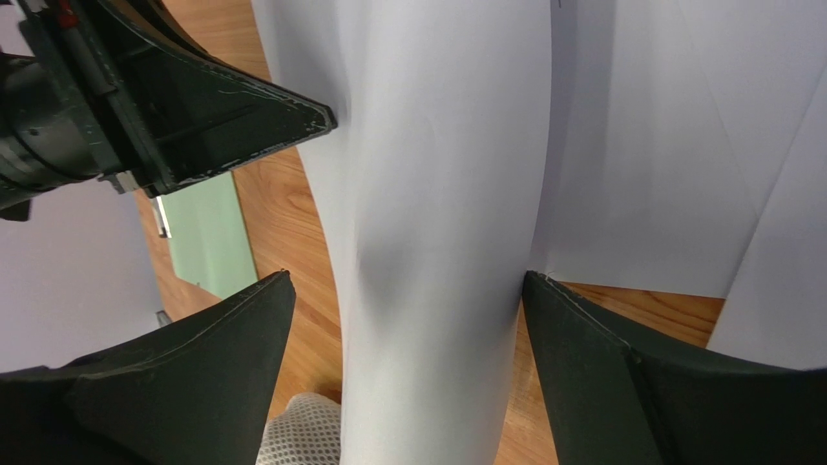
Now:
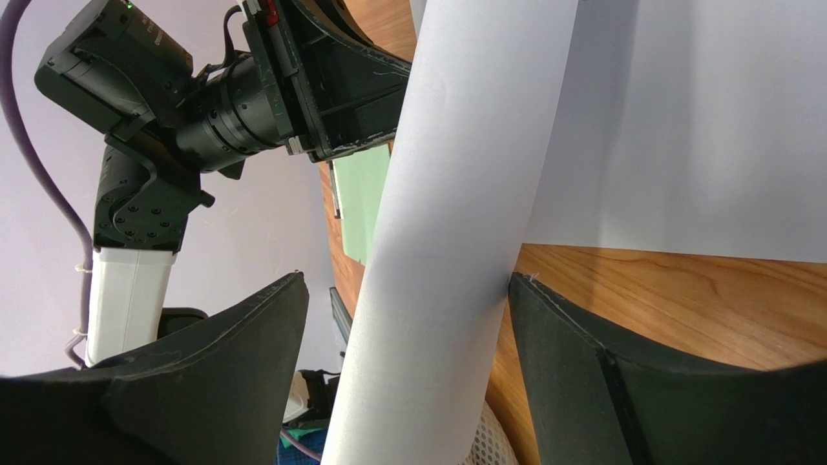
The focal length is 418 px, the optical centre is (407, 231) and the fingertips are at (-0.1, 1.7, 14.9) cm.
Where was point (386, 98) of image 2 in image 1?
[237, 120]
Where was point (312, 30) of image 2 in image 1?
[131, 39]
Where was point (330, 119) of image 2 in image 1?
[169, 147]
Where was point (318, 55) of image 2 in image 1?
[140, 68]
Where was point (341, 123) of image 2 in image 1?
[183, 150]
